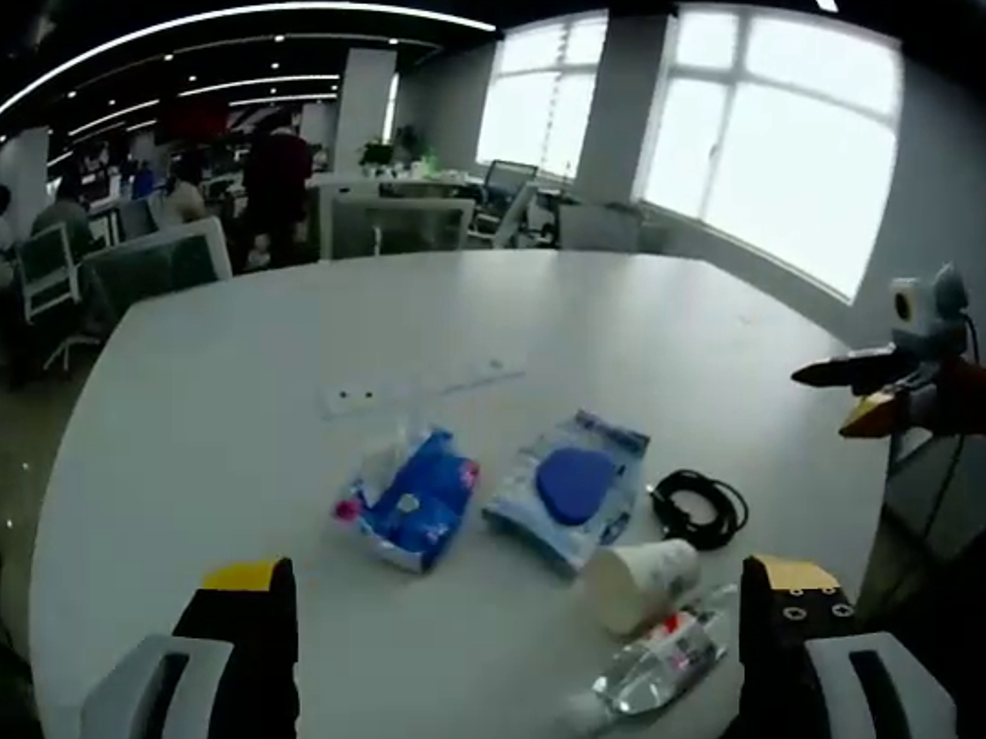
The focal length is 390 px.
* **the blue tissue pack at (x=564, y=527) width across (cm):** 13.1
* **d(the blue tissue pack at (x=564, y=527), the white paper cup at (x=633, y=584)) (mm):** 103
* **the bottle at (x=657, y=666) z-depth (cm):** 20.1
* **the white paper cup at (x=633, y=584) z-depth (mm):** 244
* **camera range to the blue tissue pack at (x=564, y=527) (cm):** 33.6
